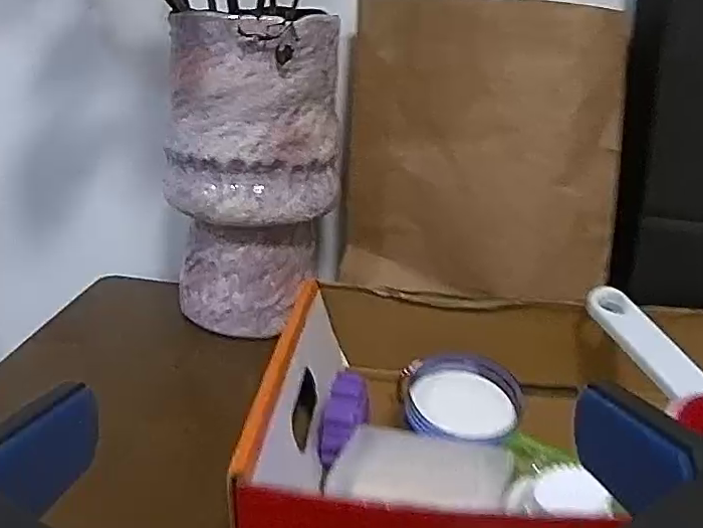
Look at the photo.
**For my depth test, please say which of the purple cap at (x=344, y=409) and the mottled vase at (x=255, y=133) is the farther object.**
My answer is the mottled vase.

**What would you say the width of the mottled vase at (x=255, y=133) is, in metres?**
I'd estimate 0.128 metres.

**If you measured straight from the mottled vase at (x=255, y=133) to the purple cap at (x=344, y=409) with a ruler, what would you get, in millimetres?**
About 207 millimetres apart.

